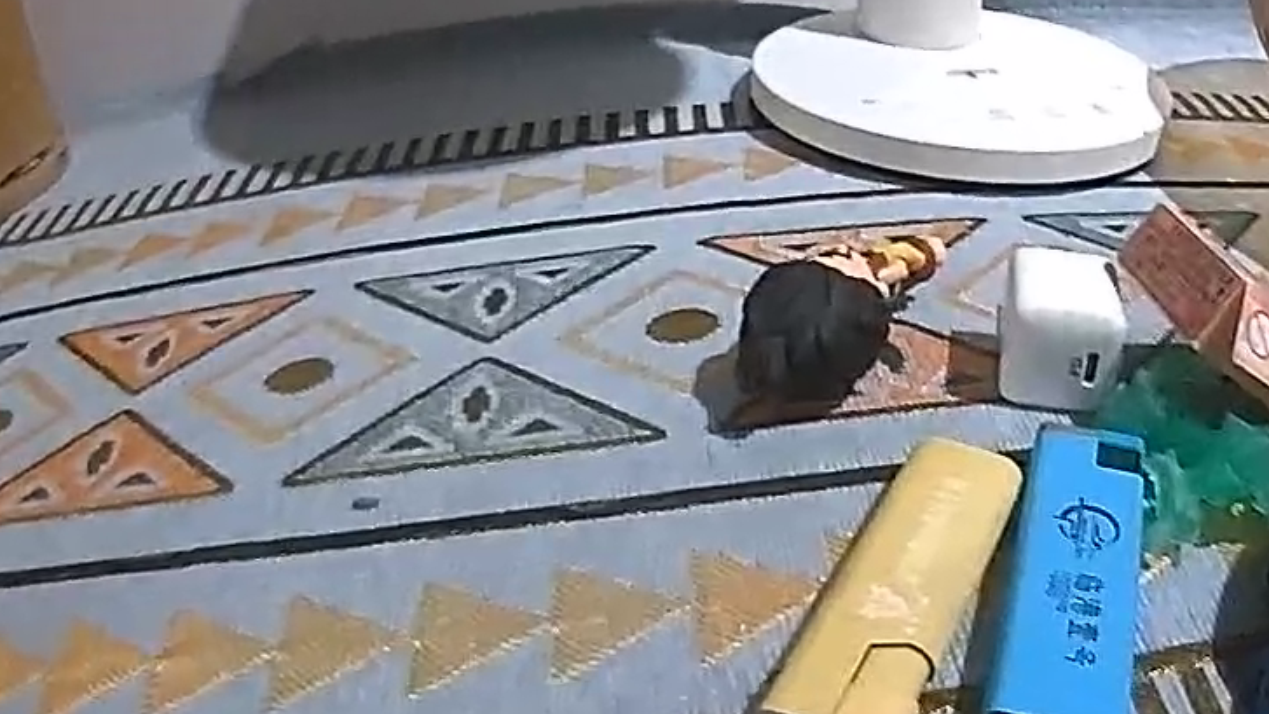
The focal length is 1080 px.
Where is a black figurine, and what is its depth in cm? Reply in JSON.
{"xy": [817, 334], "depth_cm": 22.0}
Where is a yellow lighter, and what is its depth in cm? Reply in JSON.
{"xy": [887, 613], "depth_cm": 17.8}
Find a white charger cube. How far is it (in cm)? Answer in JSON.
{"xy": [1062, 334], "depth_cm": 22.4}
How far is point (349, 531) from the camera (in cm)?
21.5
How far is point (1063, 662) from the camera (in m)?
0.168
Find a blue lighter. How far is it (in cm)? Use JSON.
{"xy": [1062, 631], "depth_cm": 17.3}
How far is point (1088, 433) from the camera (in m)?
0.211
